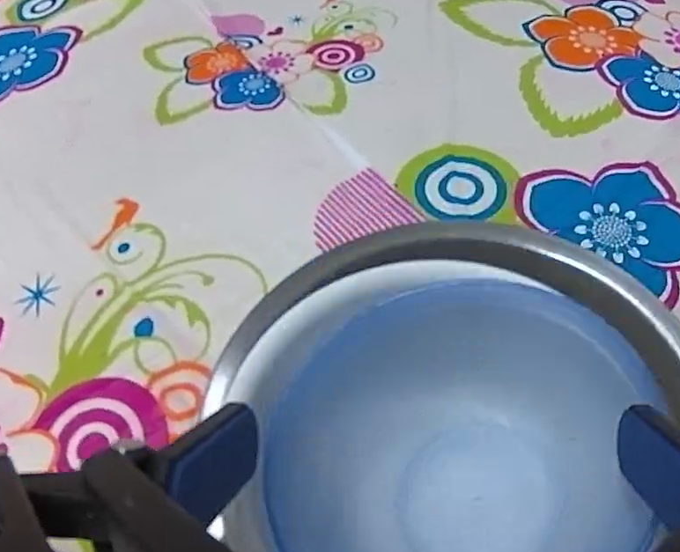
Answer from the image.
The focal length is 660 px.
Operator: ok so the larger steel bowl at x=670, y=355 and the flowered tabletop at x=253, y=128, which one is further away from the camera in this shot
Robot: The flowered tabletop is farther.
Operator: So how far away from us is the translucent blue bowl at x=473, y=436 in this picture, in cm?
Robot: I'd say 16.0 centimetres.
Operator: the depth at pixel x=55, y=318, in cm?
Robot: 24.4 centimetres.
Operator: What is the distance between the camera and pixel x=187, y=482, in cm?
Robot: Somewhere near 10.6 centimetres.
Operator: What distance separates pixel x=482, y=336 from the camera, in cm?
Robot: 15.8 centimetres from the camera.
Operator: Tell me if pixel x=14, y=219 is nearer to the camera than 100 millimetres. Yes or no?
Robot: No
